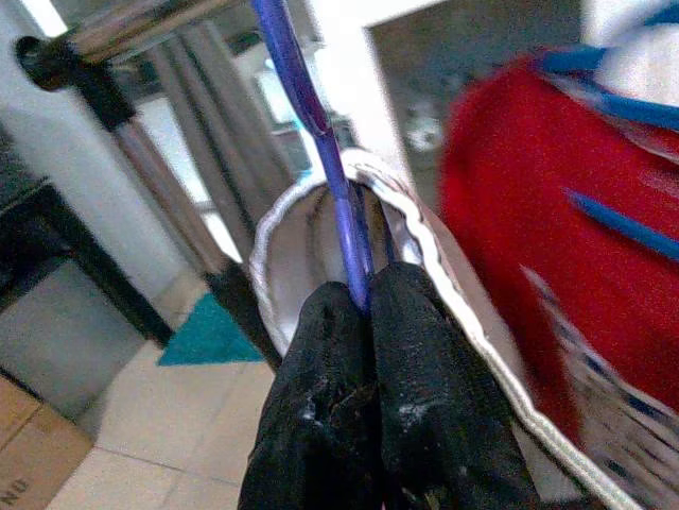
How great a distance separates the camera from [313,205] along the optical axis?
4.72 inches

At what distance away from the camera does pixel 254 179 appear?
100.9cm

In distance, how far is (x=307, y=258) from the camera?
0.401ft

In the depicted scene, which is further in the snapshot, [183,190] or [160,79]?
[160,79]

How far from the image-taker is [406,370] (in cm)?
6.1

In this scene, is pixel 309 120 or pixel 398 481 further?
pixel 309 120

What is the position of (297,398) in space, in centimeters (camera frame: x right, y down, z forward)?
(-0.6, 2.2, 6.2)

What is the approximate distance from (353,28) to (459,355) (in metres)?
0.513

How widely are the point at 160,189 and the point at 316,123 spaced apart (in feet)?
0.866

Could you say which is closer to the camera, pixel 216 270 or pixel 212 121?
pixel 216 270

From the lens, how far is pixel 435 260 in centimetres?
9.4

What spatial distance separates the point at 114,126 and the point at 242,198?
79.3 cm

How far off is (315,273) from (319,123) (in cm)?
4.9

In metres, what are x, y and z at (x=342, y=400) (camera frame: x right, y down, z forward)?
(0.001, 0.022, 0.062)

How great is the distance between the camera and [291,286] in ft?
0.405

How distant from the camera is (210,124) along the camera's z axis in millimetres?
974

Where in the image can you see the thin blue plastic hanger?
[319, 128]

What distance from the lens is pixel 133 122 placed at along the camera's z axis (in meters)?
0.289
